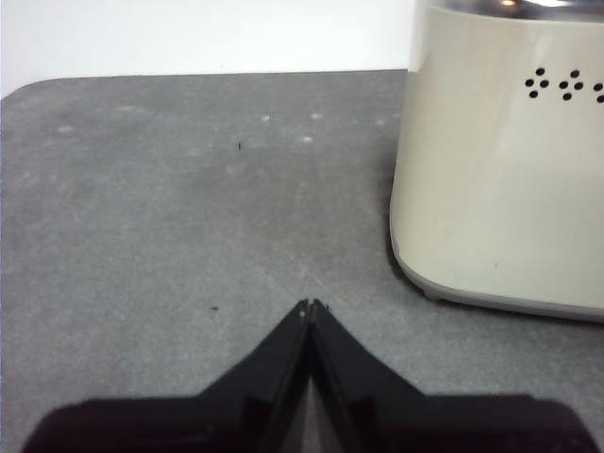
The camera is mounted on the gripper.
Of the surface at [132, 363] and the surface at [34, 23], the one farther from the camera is the surface at [34, 23].
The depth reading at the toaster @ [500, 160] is 20 cm.
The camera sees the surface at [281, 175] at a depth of 42 cm.
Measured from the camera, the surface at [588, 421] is 21 cm away.
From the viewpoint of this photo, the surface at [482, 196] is 21 cm away.
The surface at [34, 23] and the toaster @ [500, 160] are 72 cm apart.
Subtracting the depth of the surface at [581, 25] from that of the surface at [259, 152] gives 29 cm.
